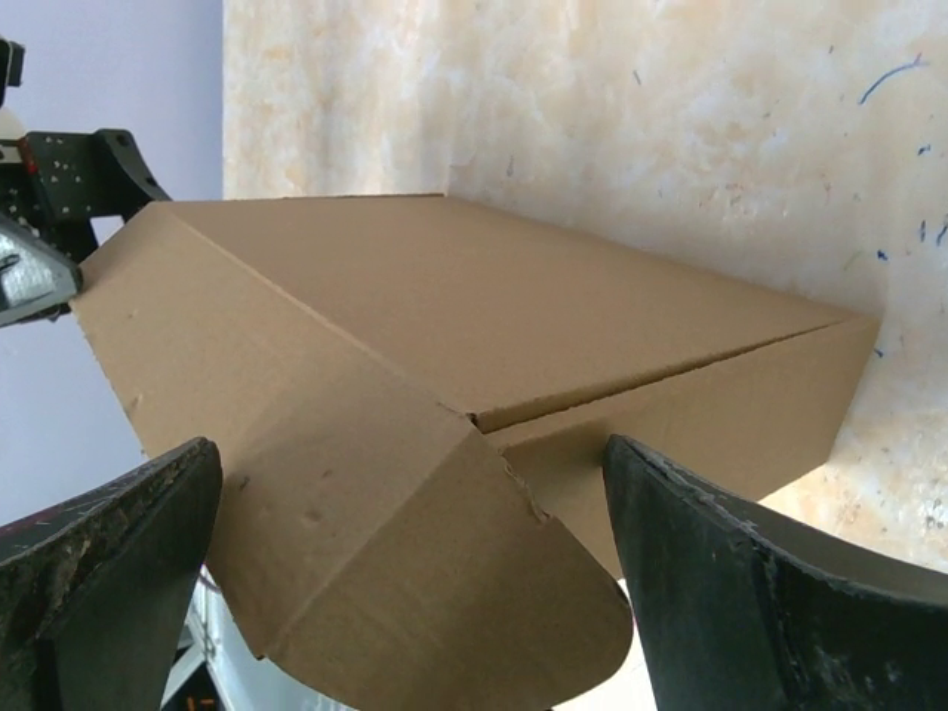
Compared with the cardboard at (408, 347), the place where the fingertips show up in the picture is lower.
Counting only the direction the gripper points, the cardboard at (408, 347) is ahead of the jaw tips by 0.024 metres.
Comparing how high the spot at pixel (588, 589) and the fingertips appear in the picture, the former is lower.
